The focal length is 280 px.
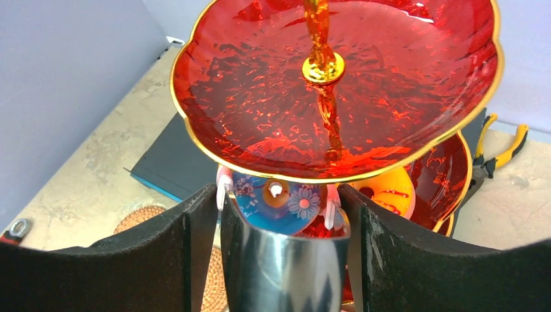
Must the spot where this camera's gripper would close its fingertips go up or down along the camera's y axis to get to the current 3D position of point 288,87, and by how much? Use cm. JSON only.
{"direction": "up", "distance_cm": 5.5}

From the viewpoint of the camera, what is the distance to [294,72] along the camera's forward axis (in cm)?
16.0

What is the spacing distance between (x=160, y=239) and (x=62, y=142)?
2.097 ft

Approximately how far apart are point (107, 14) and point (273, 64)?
580 millimetres

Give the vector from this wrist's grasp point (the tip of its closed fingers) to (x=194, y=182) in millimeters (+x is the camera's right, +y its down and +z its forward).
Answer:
(-123, 17, 258)

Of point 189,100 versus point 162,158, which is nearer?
point 189,100

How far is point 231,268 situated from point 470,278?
82 millimetres

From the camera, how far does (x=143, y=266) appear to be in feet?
0.225

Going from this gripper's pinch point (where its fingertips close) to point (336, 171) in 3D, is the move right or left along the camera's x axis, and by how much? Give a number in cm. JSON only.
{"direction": "right", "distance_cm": 2.4}

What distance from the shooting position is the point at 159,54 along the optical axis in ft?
2.277

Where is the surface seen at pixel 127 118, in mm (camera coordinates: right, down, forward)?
(-308, -85, 564)

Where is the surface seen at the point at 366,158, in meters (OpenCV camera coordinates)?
(0.035, -0.001, 0.115)

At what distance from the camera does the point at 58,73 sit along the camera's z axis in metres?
0.526

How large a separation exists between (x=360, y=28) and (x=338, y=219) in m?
0.111

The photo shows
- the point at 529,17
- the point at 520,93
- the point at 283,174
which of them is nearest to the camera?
the point at 283,174

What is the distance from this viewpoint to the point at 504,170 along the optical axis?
0.370 m

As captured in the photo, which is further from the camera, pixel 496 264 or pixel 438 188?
pixel 438 188

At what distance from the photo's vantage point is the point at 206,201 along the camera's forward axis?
12.4cm

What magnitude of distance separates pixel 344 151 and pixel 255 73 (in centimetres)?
7.5

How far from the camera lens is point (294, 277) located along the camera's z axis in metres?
0.096

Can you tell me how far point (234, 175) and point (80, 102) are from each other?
1.981 ft

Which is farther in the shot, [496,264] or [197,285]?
[197,285]

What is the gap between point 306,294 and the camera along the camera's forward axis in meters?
0.097

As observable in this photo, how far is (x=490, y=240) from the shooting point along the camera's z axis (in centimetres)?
33.4

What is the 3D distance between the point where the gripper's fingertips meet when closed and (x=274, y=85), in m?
0.058

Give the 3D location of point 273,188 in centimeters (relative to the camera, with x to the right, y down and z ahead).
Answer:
(-0.3, 1.2, 12.3)

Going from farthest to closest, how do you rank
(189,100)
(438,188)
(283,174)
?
1. (438,188)
2. (189,100)
3. (283,174)
